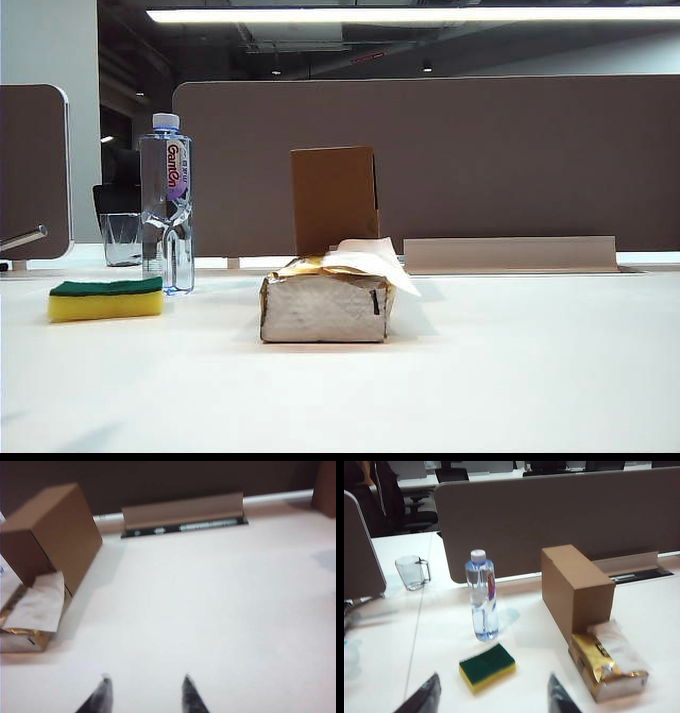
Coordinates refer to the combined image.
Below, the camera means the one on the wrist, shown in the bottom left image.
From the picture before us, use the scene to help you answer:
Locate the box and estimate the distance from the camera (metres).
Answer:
(49,529), 0.469 metres

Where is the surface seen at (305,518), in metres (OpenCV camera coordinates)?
(0.369, -0.185, 0.657)

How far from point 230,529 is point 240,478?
0.572ft

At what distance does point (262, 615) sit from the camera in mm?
422

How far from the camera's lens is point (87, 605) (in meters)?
0.507

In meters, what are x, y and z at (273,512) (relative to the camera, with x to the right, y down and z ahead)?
(0.302, -0.217, 0.708)

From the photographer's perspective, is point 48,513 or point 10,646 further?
point 48,513

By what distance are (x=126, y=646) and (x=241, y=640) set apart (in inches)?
7.61

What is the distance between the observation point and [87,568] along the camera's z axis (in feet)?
1.965

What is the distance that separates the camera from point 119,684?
0.362 meters

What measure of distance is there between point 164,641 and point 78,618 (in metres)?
0.190

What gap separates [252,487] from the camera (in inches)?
28.94

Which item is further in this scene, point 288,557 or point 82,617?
point 288,557

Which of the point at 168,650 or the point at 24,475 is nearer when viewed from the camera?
the point at 168,650

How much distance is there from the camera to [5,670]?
1.337ft

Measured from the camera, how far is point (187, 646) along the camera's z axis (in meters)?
0.394

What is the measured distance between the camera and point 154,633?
42.6 centimetres

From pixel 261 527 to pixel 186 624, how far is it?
1.259 feet
